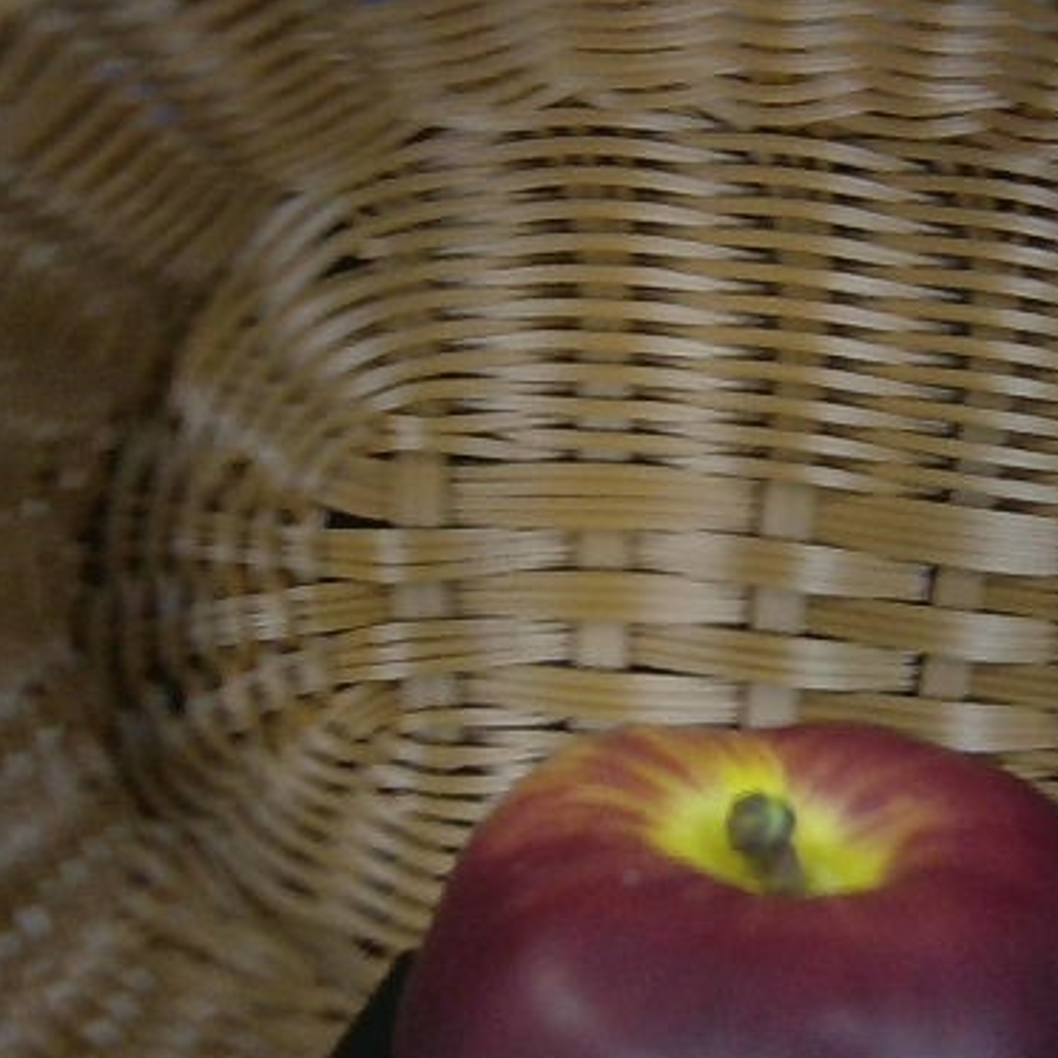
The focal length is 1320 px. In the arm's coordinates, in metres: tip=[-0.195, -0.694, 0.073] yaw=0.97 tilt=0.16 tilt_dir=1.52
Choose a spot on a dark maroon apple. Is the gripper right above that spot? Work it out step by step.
Dark maroon apple: pixel (786, 994)
Where the gripper would land: (687, 826)
Error right in the image ≈ -0.008 m (measured in the arm's xy plane; from this camera angle, the point appears right of the landing spot)
Error up in the image ≈ 0.019 m (measured in the arm's xy plane; from this camera angle, the point appears below the landing spot)
Image right, in the arm's axes = (cos(yaw), sin(yaw)) = (cos(0.97), sin(0.97)) = (0.565, 0.825)
Image up, in the arm's axes = (-sin(yaw), cos(yaw)) = (-0.825, 0.565)
Move = error right × image right + error up × image up = -0.008 × (0.565, 0.825) + 0.019 × (-0.825, 0.565) = (-0.020, 0.004) m
New position = tip + move = (-0.195, -0.694) + (-0.020, 0.004) = (-0.215, -0.690) m
Length of the move = √((-0.020)² + 0.004²) = 0.02040 m
Lined up (within 0.02 m)? 0.02040 ≥ 0.02, so no
